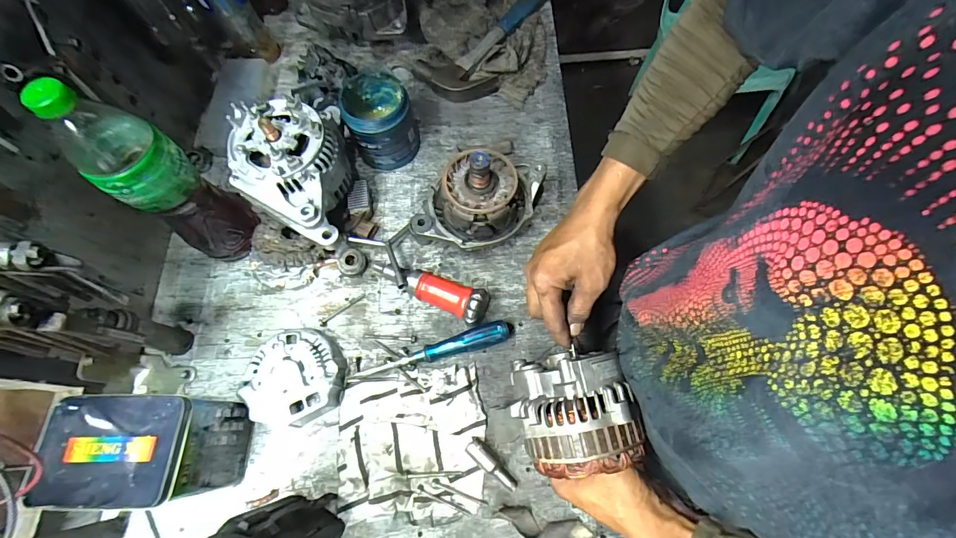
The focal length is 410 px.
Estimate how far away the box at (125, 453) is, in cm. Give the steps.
Opposite edges: (36, 453), (249, 453)
True span across the line of sight ≈ 21.9 cm
Apparent span = 249 - 36 = 213 px
Depth = focal length × true span / apparent span = 410 × 21.9 / 213 = 42.2 cm
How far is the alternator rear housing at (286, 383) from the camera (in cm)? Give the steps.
Opposite edges: (242, 377), (346, 377)
True span across the line of sight ≈ 12.4 cm
Apparent span = 346 - 242 = 104 px
Depth = focal length × true span / apparent span = 410 × 12.4 / 104 = 48.9 cm
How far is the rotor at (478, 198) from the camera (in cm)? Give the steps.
Opposite edges: (431, 186), (530, 219)
True span across the line of sight ≈ 12.9 cm
Apparent span = √((530 - 431)² + (219 - 186)²) = 104 px
Depth = focal length × true span / apparent span = 410 × 12.9 / 104 = 50.9 cm
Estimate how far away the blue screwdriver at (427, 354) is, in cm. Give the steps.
Opposite edges: (348, 382), (513, 327)
True span across the line of sight ≈ 21.2 cm
Apparent span = √((513 - 348)² + (382 - 327)²) = 174 px
Depth = focal length × true span / apparent span = 410 × 21.2 / 174 = 50.0 cm
